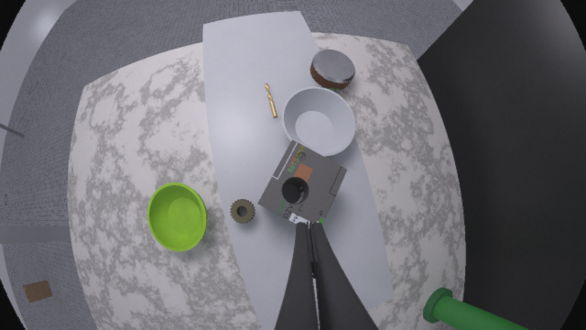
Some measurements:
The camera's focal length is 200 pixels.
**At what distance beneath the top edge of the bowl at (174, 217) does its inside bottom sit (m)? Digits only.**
0.032

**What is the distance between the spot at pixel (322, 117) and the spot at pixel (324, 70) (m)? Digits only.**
0.088

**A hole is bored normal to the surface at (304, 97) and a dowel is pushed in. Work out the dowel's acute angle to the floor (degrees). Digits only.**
30

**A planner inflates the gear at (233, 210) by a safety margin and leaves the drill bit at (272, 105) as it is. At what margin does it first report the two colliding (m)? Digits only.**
0.140

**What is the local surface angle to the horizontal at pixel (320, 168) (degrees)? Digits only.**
0

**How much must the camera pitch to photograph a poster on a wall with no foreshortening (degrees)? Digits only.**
76

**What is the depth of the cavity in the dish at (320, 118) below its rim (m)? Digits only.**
0.038

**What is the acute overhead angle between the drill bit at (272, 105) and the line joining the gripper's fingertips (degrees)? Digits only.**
73

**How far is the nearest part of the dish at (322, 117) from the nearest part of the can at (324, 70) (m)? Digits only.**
0.029

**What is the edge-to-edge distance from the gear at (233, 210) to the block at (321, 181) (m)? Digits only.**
0.009

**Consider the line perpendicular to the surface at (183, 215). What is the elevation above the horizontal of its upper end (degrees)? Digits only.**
90

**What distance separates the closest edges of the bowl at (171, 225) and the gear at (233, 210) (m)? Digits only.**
0.033

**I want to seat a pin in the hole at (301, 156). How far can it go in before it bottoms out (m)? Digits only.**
0.004

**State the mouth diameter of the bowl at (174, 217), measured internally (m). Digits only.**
0.092

